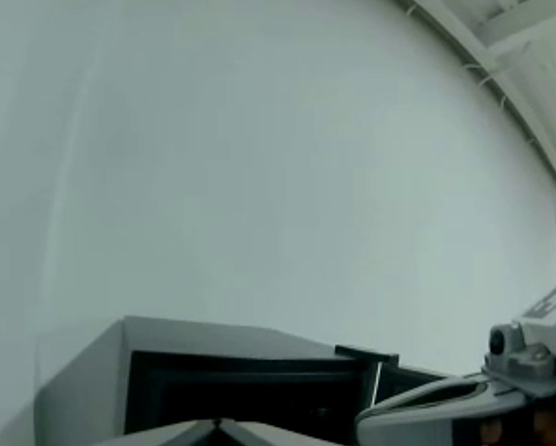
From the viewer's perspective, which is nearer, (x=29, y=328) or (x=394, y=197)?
(x=29, y=328)

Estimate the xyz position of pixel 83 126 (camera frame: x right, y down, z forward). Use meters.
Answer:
(-0.427, -0.243, 0.550)

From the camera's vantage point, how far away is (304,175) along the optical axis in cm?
84.9

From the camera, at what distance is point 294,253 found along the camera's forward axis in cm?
78.4

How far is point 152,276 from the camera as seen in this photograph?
57.7 cm

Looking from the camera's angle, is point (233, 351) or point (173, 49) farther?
point (173, 49)

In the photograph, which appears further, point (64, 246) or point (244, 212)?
point (244, 212)

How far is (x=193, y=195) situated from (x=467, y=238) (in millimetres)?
1309

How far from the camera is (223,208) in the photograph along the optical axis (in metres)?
0.699

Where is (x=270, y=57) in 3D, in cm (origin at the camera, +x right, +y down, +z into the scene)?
(-0.6, -52.9, 88.1)

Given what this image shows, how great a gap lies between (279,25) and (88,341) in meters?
1.132

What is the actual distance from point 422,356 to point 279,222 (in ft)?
2.691

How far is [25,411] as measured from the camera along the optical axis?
0.324m

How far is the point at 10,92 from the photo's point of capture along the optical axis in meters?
0.426

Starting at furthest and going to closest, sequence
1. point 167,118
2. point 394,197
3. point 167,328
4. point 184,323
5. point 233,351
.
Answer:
1. point 394,197
2. point 167,118
3. point 184,323
4. point 167,328
5. point 233,351

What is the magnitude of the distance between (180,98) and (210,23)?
0.313 meters

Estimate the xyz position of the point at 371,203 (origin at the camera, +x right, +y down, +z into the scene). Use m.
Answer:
(0.315, -0.070, 0.981)

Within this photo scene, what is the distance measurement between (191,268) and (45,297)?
1.094 ft

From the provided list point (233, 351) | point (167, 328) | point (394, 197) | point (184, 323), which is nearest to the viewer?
point (233, 351)

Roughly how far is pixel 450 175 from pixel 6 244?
1640mm

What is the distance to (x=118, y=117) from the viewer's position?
0.600 meters

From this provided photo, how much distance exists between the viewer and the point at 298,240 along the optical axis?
2.619 feet

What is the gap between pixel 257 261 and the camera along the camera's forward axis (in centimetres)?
72.1
